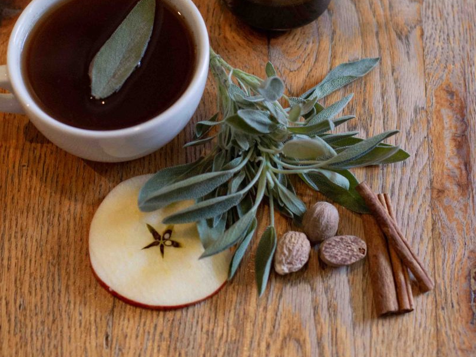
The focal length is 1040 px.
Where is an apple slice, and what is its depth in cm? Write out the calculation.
Position in the image: (151, 254)
Edges: (96, 214), (210, 296)
Apparent span = sqrt((210 - 96)^2 + (296 - 214)^2) = 140 px
Actual span: about 7.3 cm
Depth = focal length * actual span / apparent span = 1040 * 7.3 / 140 = 54.2 cm
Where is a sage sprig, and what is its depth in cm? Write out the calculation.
Position in the image: (265, 160)
Edges: (168, 220), (377, 63)
Apparent span = sqrt((377 - 168)^2 + (220 - 63)^2) = 261 px
Actual span: about 13.7 cm
Depth = focal length * actual span / apparent span = 1040 * 13.7 / 261 = 54.6 cm
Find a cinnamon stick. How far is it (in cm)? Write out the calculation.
Position in the image: (399, 267)
Edges: (384, 194), (407, 311)
Apparent span = sqrt((407 - 384)^2 + (311 - 194)^2) = 119 px
Actual span: about 6.2 cm
Depth = focal length * actual span / apparent span = 1040 * 6.2 / 119 = 54.2 cm
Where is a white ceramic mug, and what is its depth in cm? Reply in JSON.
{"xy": [82, 136], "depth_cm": 51.1}
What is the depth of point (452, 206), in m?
0.565
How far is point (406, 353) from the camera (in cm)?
53.0
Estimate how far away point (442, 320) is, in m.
0.538
